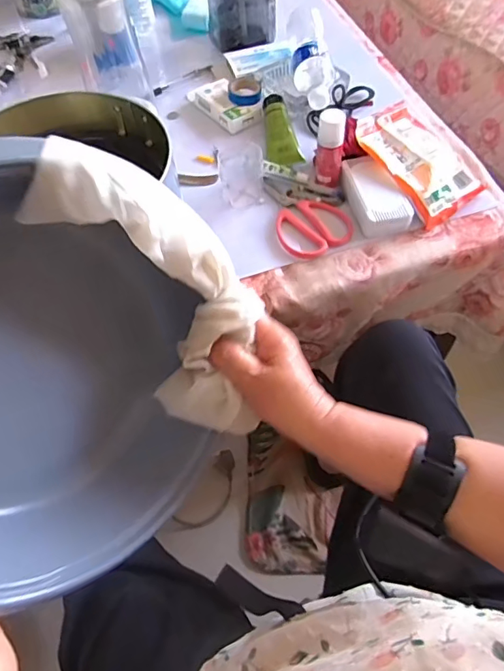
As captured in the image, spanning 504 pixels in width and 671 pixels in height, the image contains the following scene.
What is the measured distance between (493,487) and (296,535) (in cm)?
62.7

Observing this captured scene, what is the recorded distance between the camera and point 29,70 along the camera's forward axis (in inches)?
37.79

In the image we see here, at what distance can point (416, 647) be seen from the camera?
0.815 ft

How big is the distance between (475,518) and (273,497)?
0.63 metres

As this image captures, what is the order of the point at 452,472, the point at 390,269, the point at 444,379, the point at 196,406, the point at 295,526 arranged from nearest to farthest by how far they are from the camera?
the point at 452,472
the point at 196,406
the point at 444,379
the point at 390,269
the point at 295,526

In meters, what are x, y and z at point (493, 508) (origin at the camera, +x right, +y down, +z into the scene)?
(0.167, 0.120, 0.336)

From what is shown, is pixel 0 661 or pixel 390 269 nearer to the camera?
pixel 0 661

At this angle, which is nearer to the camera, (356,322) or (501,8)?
(356,322)

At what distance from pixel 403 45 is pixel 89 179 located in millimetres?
1192

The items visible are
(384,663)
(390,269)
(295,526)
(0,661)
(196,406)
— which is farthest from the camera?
(295,526)

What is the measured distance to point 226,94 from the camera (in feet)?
2.67

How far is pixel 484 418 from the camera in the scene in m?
1.22

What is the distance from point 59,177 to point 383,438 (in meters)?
0.28

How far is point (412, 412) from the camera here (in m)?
0.50

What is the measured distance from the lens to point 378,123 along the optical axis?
2.354 feet

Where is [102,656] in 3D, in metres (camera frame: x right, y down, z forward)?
(-0.156, 0.336, 0.506)

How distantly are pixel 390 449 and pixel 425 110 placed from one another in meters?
0.67

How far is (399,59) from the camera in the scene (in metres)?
1.21

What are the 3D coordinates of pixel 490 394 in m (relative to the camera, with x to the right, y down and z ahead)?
(0.595, 0.148, 1.209)

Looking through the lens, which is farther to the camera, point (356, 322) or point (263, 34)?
point (263, 34)

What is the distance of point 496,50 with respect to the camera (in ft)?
3.23

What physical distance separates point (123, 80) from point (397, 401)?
2.197 ft

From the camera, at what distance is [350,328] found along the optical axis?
0.70 meters
